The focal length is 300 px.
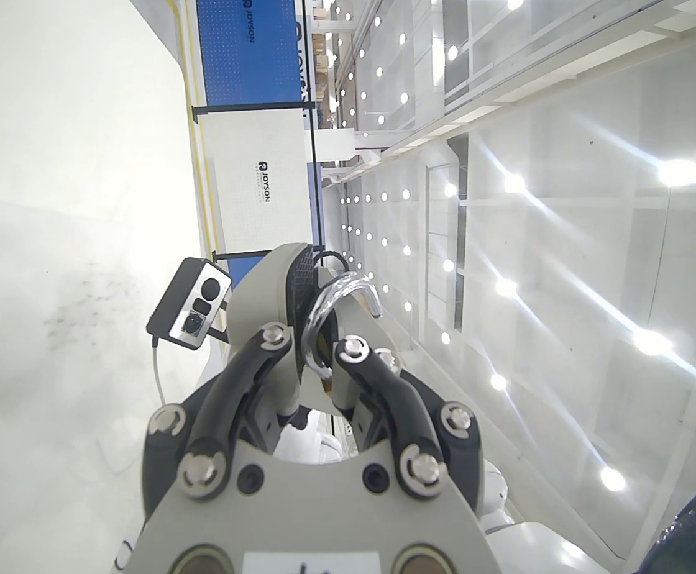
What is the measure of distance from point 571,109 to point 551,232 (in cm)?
137.5

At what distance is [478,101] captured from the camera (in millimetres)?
3728

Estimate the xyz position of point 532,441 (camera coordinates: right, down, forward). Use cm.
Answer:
(258.6, 216.3, 432.1)

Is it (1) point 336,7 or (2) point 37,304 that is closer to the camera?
(2) point 37,304

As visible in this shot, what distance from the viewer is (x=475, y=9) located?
11.824ft

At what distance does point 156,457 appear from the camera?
0.064 meters

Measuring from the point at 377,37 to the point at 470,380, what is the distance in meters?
6.263

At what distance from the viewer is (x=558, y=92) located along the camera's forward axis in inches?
129.31

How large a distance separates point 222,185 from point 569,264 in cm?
395.2

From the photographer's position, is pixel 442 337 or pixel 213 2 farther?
pixel 442 337

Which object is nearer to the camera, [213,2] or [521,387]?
[213,2]

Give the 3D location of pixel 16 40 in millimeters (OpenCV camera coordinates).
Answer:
(-230, -172, 155)

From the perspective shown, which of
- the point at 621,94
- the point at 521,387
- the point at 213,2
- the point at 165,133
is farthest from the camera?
the point at 521,387

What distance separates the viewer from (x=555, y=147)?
11.284ft

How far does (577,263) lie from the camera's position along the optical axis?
3483 millimetres

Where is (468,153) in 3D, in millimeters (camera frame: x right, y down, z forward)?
(1795, -1996, 4448)

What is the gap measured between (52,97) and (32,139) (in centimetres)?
4.7

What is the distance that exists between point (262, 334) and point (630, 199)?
4104 mm

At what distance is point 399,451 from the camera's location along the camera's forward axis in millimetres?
66

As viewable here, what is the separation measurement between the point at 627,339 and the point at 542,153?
226.5 cm

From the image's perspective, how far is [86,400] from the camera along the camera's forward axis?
23.2 centimetres

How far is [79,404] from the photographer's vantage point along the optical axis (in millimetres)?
225

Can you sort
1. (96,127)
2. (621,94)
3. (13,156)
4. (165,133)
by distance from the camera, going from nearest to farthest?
1. (13,156)
2. (96,127)
3. (165,133)
4. (621,94)
